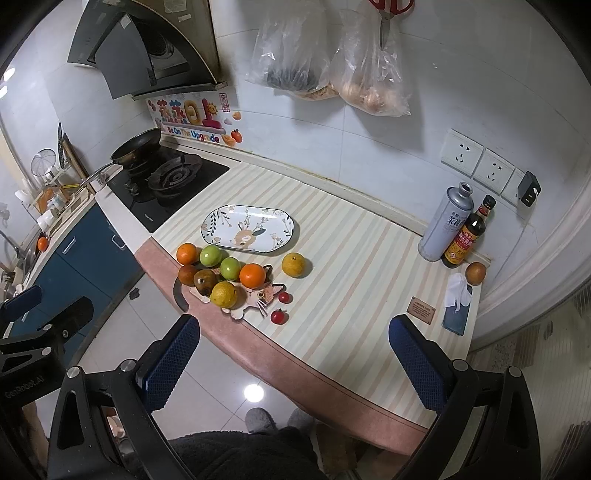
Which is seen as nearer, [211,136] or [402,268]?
[402,268]

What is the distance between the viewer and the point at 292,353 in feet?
1.501

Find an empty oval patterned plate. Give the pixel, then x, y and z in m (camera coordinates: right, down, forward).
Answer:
(248, 229), at (-0.131, -0.063, 0.655)

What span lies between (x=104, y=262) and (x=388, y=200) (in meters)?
1.629

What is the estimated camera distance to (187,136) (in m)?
0.993

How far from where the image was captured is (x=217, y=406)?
0.999m

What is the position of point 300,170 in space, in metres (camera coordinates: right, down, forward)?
(0.023, -0.278, 0.748)

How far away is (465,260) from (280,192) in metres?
0.644

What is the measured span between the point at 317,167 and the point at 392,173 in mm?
250

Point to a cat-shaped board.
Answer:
(255, 297)

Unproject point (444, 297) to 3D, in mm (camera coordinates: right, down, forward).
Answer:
(401, 123, 501)

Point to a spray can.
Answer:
[445, 223]

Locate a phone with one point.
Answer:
(457, 314)

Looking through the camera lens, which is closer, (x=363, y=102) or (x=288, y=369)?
(x=363, y=102)

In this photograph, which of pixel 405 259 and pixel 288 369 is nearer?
pixel 288 369

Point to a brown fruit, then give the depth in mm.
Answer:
(475, 273), 484 mm

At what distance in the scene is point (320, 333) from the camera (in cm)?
48.0

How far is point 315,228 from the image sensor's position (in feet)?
2.154

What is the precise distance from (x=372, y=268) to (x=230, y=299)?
360 millimetres

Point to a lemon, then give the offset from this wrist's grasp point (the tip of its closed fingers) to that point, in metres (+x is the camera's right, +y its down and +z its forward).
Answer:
(224, 294), offset (-0.156, 0.061, 0.358)

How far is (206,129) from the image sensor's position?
34.10 inches

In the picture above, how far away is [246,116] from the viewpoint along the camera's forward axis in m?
0.693

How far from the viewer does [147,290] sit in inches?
56.38
